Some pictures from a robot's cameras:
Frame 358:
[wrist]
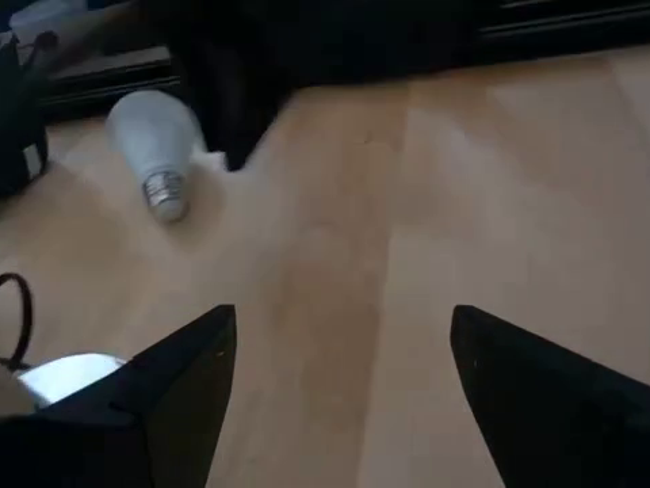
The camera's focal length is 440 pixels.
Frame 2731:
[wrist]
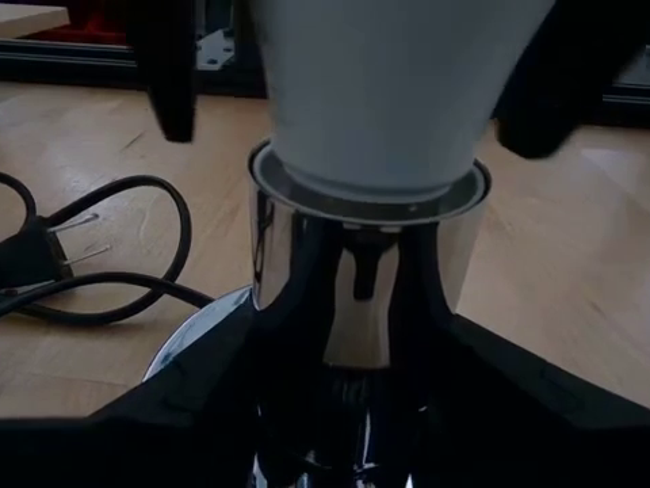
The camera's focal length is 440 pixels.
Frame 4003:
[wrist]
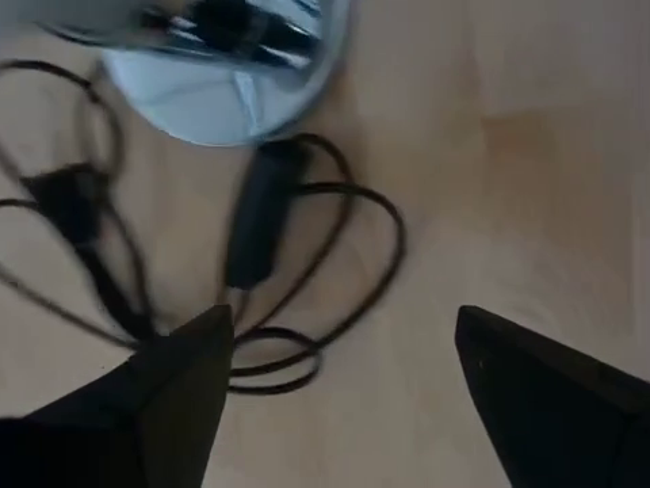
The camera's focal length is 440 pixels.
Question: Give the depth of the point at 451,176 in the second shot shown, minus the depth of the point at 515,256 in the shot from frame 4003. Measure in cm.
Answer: -10.6

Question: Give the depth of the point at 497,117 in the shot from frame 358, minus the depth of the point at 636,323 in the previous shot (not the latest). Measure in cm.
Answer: 11.9

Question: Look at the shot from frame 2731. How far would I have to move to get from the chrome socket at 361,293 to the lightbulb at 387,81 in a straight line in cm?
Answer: 3.2

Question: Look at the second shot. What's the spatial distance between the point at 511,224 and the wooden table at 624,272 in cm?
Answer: 5.3

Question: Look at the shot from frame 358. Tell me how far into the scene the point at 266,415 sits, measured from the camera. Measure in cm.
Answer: 17.2

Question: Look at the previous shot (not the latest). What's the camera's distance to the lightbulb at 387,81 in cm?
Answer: 5.2

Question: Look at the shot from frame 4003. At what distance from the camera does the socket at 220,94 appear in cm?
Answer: 17.7

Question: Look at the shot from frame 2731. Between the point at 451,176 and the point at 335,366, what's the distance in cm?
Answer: 3.7

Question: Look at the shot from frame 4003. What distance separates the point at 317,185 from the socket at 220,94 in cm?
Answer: 5.4

